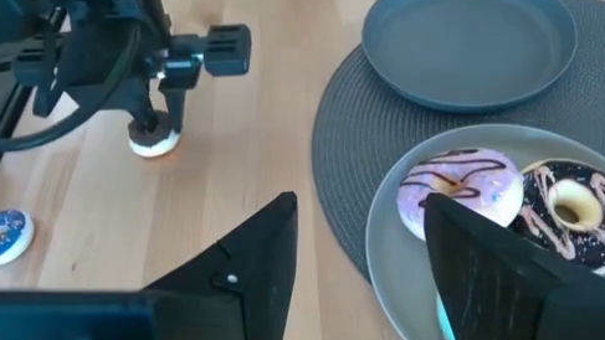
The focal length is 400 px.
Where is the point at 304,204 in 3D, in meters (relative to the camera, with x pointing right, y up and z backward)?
(0.002, -0.028, -0.338)

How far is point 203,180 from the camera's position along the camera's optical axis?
37.2 centimetres

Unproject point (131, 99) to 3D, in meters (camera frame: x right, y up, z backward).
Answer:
(-0.127, 0.053, -0.305)

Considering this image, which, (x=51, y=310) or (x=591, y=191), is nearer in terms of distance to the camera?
(x=51, y=310)

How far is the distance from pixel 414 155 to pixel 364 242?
0.078m

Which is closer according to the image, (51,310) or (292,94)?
(51,310)

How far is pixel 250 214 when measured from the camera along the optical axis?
1.127 ft

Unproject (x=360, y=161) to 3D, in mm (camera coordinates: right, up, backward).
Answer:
(51, 7, -348)

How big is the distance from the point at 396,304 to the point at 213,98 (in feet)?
0.906

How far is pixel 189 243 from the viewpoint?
34.0cm

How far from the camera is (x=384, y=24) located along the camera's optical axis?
42.2 cm

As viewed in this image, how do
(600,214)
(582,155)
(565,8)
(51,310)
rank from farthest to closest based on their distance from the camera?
(565,8)
(582,155)
(600,214)
(51,310)

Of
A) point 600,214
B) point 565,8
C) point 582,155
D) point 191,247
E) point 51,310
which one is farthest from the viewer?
point 565,8

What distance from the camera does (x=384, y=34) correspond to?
416mm

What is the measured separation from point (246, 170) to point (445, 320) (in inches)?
8.04

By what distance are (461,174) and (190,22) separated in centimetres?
39.0

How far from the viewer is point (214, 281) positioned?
0.064 m

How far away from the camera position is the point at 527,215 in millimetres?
260

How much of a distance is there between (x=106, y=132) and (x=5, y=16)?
0.220 metres

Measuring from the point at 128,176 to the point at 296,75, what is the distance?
193mm

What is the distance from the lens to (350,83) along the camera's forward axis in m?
0.399

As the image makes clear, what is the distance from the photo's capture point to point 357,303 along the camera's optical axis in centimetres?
28.7

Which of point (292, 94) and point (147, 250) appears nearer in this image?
point (147, 250)
